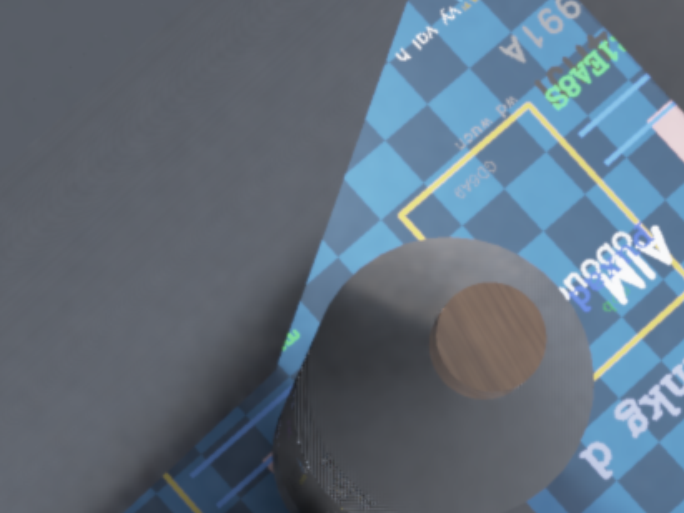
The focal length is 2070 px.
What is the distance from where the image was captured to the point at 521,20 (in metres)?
0.906

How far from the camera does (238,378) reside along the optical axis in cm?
76.3

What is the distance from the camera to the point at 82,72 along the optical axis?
0.860ft

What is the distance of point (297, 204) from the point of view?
500 millimetres

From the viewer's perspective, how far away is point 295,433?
28.06 inches

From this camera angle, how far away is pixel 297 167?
45.2cm

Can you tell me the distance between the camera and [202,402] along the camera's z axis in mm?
724

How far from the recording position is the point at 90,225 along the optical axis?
0.329 metres
